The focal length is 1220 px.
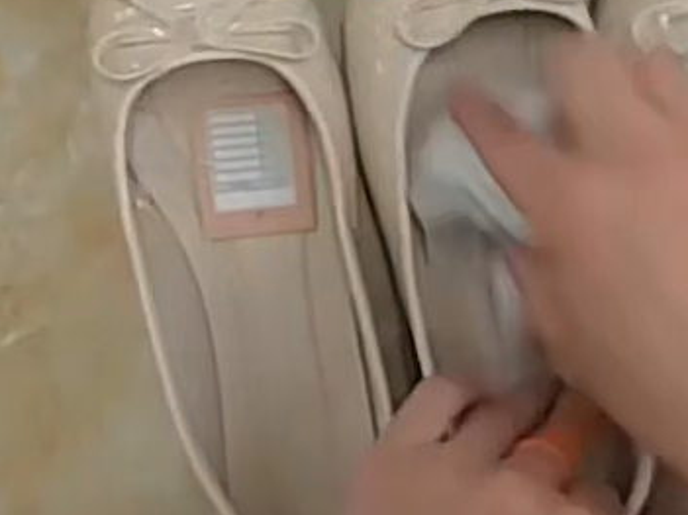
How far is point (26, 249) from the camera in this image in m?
0.437

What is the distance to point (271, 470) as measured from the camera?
425 mm

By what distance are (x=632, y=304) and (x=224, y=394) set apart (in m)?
0.150

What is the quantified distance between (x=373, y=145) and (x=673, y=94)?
108 millimetres

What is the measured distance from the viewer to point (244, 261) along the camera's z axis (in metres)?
0.432

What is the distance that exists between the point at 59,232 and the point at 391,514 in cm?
17.0

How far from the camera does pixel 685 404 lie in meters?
0.346

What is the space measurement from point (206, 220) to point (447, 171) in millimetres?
90

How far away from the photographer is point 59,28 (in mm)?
435

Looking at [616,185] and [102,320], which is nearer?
[616,185]

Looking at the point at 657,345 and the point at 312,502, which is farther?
the point at 312,502

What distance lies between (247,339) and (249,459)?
42mm

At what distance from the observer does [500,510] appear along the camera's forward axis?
34.2cm

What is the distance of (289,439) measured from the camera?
1.403 feet

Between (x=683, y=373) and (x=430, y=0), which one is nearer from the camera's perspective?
(x=683, y=373)

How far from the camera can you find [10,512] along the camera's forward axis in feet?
1.420

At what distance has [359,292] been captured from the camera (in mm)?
434

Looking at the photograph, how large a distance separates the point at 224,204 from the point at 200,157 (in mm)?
19

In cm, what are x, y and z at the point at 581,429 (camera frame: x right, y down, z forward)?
(7.7, 5.6, 40.3)

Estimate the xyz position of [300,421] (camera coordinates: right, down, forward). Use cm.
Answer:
(-1.5, 5.8, 42.9)

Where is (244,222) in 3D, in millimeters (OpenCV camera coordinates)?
(-35, -12, 431)

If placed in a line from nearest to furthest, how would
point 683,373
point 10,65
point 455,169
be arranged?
point 683,373
point 455,169
point 10,65

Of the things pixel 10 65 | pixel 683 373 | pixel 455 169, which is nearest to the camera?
pixel 683 373
